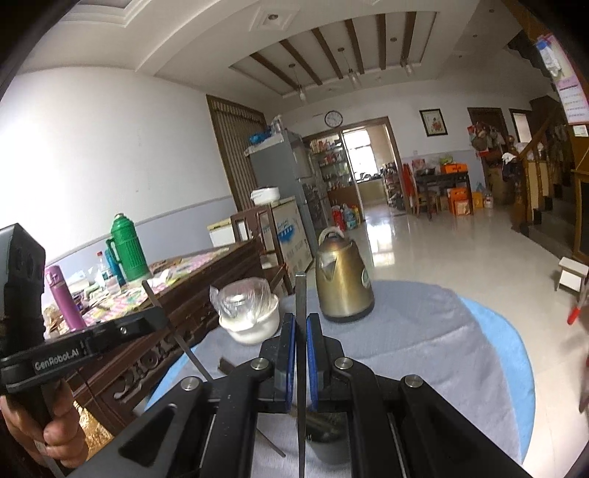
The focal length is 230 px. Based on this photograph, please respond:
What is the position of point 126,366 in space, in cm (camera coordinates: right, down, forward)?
(-45.8, 28.3, 42.2)

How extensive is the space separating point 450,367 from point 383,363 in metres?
0.14

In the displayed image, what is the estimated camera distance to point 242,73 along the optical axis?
6.944 ft

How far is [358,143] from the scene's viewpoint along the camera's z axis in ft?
13.72

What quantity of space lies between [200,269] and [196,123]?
2166mm

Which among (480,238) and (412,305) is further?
(480,238)

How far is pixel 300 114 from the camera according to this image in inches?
157.19

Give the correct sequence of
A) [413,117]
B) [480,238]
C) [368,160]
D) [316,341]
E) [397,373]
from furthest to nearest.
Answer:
1. [368,160]
2. [413,117]
3. [480,238]
4. [397,373]
5. [316,341]

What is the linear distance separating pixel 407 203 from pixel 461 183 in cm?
121.0

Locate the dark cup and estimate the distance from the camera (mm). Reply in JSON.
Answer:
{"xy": [323, 437], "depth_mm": 209}

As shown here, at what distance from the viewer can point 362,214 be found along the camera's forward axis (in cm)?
446.6

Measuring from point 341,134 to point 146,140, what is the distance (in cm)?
368.0

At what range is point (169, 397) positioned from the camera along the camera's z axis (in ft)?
0.18

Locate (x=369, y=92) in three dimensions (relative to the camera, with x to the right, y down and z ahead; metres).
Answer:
(1.386, -3.284, 3.389)

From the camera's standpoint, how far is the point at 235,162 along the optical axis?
2.67m

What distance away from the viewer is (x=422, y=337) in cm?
42.6

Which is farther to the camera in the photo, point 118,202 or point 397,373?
point 118,202

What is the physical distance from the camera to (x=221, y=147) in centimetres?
242.6
